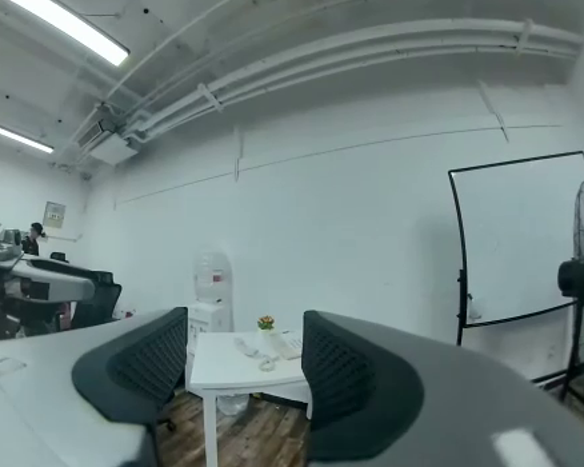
### How far from the camera would you say the point at (291, 170) is? (in feet) Tell me briefly.
Roughly 5.7 feet from the viewpoint.

### delta depth the point at (287, 126) vs the table at (219, 367)? (in feet) Tell me briefly.
Roughly 3.5 feet.

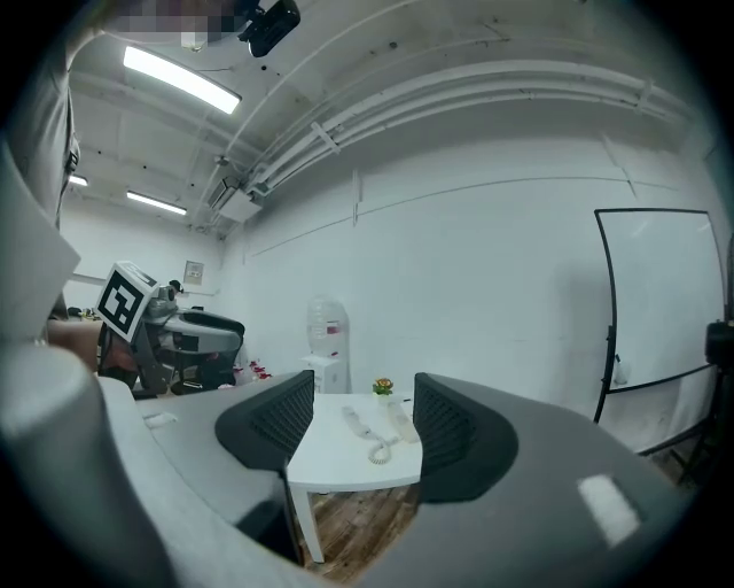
### How far from the camera would you say the point at (294, 334) is? (in feet) Tell me briefly.
Roughly 6.1 feet from the viewpoint.

### delta depth the point at (354, 192) vs the point at (442, 230)? (in feet) Tell me briefly.
Roughly 1.6 feet.

